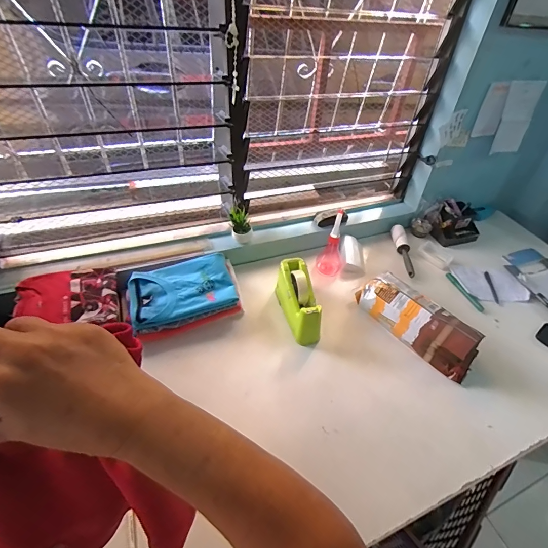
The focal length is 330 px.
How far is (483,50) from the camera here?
77.9cm

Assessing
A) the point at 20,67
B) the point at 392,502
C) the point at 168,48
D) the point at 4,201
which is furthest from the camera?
the point at 4,201

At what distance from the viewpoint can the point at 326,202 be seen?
1.136 meters

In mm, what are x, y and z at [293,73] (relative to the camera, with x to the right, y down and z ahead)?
(59, -594, 950)

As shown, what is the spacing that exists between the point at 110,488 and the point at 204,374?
0.377 meters

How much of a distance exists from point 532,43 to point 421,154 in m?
0.373

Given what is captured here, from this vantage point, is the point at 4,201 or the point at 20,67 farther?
the point at 4,201

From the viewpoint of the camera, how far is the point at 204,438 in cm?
24.6

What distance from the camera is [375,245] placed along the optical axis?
3.531 ft

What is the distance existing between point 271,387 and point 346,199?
0.720 meters

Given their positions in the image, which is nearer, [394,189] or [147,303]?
[147,303]

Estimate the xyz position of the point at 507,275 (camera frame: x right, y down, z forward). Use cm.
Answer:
(73.4, 0.5, 100.1)

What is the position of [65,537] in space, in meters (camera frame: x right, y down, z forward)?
(-0.215, 0.273, 0.375)

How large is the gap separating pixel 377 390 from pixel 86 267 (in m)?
0.749

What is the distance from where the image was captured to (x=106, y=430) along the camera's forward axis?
0.223 meters

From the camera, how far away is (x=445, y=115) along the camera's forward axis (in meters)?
0.902

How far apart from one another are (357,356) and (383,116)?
89.4 cm

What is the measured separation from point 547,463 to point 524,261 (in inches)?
33.18

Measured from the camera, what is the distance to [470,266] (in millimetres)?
1025

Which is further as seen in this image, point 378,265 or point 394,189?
point 394,189

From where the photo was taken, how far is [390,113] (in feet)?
3.666

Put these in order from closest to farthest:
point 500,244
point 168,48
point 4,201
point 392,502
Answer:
point 392,502 < point 168,48 < point 4,201 < point 500,244

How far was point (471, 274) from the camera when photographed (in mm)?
1000
